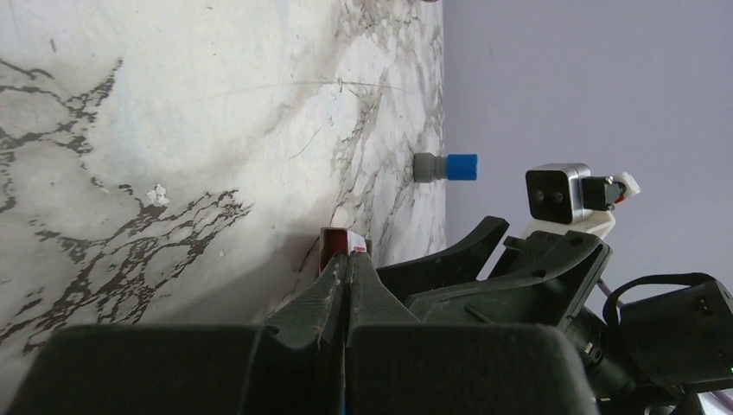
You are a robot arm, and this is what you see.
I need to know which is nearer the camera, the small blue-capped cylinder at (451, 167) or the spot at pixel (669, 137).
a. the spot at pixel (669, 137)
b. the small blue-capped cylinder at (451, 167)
b
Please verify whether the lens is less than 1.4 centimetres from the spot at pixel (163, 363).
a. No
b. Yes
a
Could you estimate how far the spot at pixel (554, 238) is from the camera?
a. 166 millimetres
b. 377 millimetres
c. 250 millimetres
c
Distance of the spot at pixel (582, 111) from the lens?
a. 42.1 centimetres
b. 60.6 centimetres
b
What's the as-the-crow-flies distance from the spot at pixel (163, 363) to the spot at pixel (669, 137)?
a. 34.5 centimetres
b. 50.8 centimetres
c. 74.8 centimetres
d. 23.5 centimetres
c
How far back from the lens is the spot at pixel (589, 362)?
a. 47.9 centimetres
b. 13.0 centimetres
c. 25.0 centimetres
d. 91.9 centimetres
c
